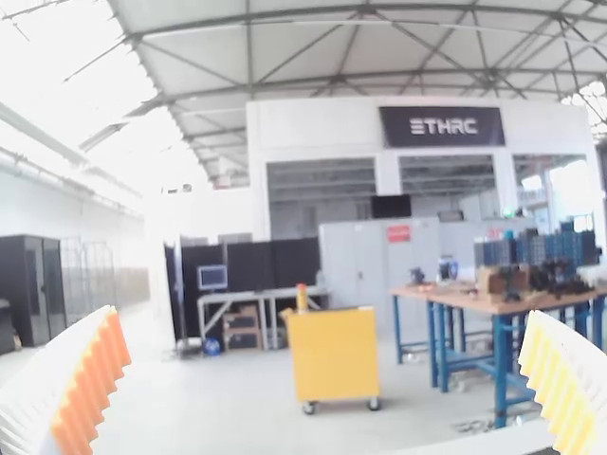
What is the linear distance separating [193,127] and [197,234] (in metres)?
2.152

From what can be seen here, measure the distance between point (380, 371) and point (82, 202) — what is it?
603.9 centimetres

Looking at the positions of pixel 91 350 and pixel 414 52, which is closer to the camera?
pixel 91 350

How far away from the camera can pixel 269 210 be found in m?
8.114

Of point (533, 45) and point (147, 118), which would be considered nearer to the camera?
point (533, 45)

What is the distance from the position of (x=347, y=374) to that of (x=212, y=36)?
476.4cm

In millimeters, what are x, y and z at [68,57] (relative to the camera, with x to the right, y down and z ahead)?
(-3461, -2407, 5798)

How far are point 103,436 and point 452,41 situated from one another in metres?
6.732

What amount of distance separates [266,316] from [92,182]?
161.34 inches

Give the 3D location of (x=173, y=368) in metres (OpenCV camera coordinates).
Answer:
(-1.917, 1.635, 6.097)

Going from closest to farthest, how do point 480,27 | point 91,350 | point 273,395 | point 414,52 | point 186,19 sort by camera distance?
point 91,350
point 273,395
point 186,19
point 480,27
point 414,52

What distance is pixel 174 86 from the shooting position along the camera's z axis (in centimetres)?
758.2

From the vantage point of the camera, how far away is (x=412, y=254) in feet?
24.972

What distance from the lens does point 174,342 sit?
7164 mm

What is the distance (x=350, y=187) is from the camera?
818.4 centimetres

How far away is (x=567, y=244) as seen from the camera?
3.375 m

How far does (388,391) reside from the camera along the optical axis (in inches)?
180.31

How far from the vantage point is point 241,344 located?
23.149ft

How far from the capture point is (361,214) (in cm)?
810.1

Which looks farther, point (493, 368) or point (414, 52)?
point (414, 52)

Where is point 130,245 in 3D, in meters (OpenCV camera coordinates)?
(-3.587, 0.165, 8.968)

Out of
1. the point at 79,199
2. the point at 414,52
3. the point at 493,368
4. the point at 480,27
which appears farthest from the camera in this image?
the point at 79,199

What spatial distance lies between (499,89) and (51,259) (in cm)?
799.6
